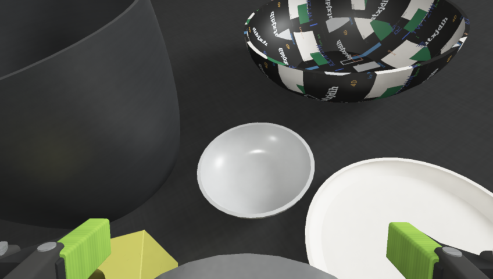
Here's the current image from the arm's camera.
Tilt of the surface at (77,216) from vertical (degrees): 16
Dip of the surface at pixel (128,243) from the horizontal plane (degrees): 0
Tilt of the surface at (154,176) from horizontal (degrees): 73
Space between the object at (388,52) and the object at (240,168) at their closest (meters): 0.040
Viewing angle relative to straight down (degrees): 44
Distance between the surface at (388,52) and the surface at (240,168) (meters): 0.259
